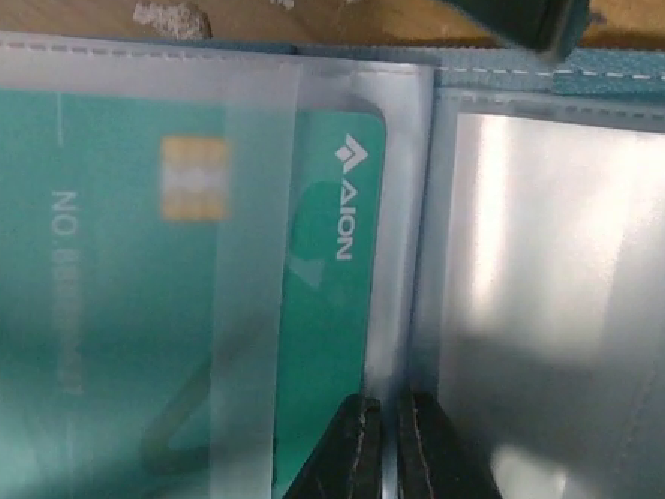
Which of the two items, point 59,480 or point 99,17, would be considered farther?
point 99,17

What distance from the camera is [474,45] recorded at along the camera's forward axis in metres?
0.08

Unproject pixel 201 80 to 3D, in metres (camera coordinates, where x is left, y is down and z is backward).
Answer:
(0.018, -0.023, -0.081)

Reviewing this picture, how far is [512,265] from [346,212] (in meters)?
0.03

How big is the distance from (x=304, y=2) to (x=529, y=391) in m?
0.07

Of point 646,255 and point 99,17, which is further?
point 99,17

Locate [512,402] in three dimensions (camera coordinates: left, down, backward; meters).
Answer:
(-0.027, 0.023, -0.086)

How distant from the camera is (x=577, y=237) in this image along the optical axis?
0.247ft

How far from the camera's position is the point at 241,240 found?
3.38 inches

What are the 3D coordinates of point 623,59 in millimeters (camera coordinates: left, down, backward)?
(-36, -24, -69)

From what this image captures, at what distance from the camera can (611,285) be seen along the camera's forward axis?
7.4 cm

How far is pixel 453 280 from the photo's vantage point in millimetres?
87

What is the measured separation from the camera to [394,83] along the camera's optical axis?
8.4 cm

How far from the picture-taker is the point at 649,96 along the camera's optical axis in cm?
6.8

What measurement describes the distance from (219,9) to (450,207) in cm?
5.7

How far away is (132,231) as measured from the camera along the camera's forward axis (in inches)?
3.23

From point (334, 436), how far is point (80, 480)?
4.1cm

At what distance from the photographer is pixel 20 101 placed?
0.256 feet

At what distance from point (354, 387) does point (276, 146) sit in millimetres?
40

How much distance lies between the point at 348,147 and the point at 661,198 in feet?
0.14

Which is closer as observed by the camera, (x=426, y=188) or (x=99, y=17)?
(x=426, y=188)
